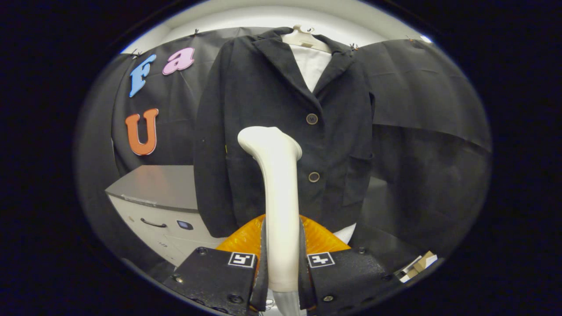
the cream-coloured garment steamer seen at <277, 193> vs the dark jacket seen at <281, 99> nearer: the cream-coloured garment steamer
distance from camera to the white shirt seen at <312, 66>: 0.247 metres
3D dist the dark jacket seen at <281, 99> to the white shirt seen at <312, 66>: 0.139 metres
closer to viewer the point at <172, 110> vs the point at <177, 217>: the point at <177, 217>
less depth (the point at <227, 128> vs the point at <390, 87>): the point at <227, 128>
